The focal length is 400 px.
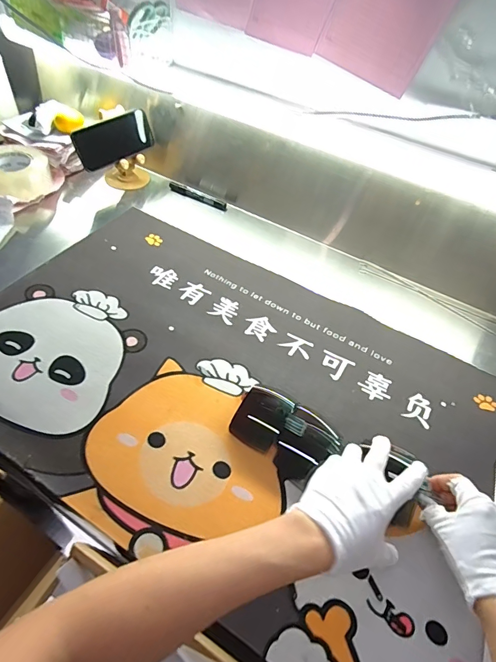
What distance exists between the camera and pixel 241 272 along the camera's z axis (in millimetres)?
709

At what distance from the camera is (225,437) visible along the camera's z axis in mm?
507

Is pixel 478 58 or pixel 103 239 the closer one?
pixel 478 58

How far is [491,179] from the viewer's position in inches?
33.70

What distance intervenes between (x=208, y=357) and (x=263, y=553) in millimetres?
310

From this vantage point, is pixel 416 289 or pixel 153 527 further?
pixel 416 289

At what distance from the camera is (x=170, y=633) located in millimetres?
281

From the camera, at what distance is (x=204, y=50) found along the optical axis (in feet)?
2.50

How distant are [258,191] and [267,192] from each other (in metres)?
0.02

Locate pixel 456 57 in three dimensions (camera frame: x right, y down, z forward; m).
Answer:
(0.280, -0.368, 0.534)

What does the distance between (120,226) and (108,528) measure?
0.54 metres

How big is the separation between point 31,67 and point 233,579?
115.9 cm

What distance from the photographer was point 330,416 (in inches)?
21.28

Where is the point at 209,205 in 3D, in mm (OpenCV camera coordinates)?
(-81, -264, 839)

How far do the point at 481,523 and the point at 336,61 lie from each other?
0.59 metres

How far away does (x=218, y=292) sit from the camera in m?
0.67

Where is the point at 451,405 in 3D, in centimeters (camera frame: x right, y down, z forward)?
(29.2, 10.7, 56.9)

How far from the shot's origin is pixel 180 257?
2.377ft

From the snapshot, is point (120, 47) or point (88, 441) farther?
point (120, 47)

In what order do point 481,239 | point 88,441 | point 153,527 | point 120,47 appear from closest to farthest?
point 153,527
point 88,441
point 120,47
point 481,239

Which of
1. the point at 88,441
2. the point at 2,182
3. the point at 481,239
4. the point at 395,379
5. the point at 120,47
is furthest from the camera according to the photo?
the point at 481,239

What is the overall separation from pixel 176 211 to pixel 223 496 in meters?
0.58

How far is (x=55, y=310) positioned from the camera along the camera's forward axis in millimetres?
617
